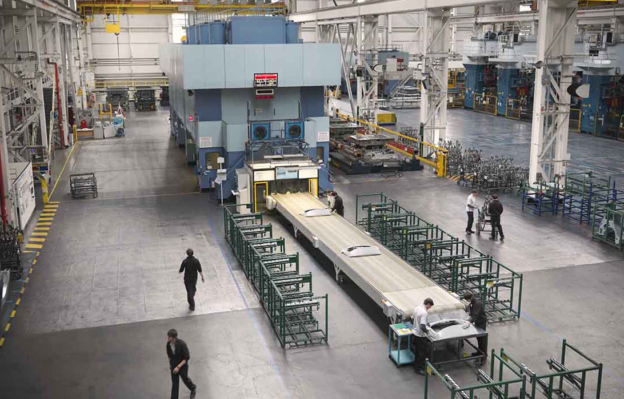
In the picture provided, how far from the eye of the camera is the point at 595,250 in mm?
17256

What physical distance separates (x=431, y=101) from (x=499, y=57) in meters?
15.9

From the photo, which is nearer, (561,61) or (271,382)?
(271,382)

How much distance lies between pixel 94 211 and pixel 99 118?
22152mm

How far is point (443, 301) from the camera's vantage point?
470 inches

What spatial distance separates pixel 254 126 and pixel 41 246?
8.18 m

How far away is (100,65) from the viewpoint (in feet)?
185

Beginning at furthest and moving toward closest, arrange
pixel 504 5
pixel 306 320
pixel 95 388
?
pixel 504 5 > pixel 306 320 > pixel 95 388

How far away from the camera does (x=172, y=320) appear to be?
13.0m

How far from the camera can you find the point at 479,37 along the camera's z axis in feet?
150

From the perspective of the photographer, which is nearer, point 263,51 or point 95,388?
point 95,388

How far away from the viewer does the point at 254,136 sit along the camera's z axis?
22.4 metres

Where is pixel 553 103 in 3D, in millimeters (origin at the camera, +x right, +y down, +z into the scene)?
(8742, -3476, 22619)

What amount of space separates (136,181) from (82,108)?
20.5m

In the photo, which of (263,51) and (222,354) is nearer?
(222,354)

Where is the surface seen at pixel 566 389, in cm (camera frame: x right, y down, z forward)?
(420, 314, 1031)

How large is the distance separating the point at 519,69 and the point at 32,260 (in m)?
35.8

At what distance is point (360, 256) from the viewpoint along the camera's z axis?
47.8ft

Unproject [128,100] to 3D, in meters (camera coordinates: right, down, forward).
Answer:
(-15.95, -8.66, 54.36)

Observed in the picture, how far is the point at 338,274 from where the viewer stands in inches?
587

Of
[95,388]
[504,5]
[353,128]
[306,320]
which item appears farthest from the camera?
[504,5]

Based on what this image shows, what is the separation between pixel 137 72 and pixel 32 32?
3529cm

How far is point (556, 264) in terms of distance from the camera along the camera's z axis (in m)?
16.2
